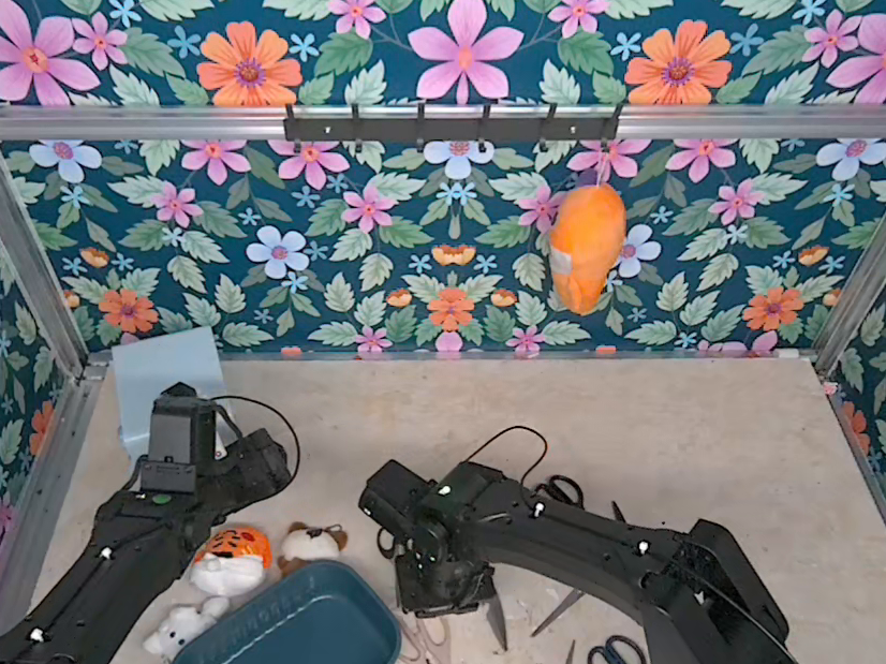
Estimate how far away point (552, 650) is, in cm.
93.7
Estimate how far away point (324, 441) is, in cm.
115.1
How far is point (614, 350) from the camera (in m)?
1.26
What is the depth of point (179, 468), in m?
0.70
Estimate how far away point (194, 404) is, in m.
0.72
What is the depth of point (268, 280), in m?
1.16
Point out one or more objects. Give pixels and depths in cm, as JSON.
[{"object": "brown white plush toy", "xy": [303, 544], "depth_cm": 98.5}]
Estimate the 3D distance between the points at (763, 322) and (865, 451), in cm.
24.2
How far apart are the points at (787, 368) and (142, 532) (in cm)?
103.3
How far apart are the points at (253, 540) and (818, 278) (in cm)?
89.3
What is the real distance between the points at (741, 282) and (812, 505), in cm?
34.2
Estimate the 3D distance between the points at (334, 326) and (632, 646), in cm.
64.2
